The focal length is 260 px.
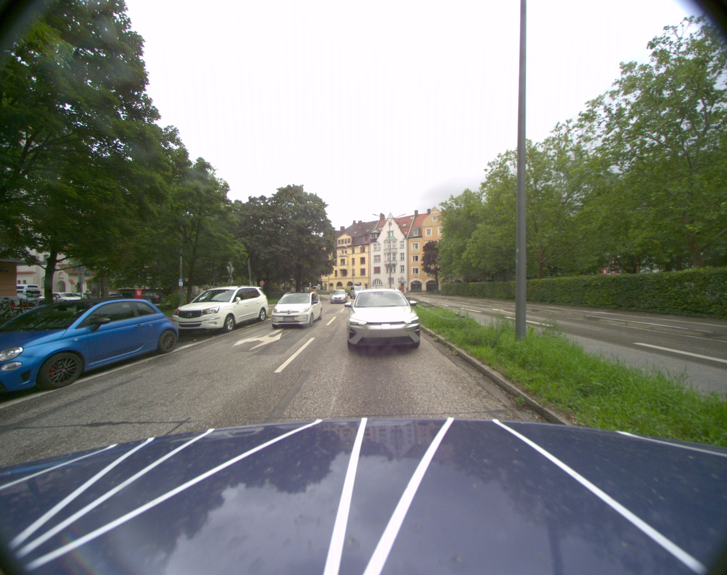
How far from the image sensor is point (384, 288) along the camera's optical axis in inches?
3074

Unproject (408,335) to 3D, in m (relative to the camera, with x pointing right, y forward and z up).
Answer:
(0.96, 5.66, -1.01)

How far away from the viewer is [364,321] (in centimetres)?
584

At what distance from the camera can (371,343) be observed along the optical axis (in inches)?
220

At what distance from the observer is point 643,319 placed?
10.9 m

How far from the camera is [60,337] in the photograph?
449 cm

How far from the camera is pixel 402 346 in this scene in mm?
5625

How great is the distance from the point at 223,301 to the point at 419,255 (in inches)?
2562

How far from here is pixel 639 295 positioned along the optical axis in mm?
12488

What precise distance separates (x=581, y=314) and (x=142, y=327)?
712 inches

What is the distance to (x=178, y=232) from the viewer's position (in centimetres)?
1636

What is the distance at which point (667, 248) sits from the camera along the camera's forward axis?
15971 mm

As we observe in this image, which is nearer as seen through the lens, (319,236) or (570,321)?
(570,321)

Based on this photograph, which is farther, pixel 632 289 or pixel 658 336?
pixel 632 289

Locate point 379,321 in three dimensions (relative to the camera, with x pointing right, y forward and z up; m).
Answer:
(0.32, 5.86, -0.71)

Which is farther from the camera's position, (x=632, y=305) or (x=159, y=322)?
(x=632, y=305)

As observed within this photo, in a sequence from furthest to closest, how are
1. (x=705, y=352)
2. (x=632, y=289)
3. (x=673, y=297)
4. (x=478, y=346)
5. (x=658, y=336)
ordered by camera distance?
(x=632, y=289)
(x=673, y=297)
(x=658, y=336)
(x=705, y=352)
(x=478, y=346)

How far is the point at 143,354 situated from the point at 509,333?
8284mm

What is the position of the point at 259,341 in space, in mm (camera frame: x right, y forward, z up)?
(-3525, 8554, -1702)

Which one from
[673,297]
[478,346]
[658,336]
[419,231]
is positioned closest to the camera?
[478,346]

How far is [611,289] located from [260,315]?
61.2ft

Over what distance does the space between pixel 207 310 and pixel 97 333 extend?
14.2 ft

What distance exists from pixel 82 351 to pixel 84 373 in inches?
15.9
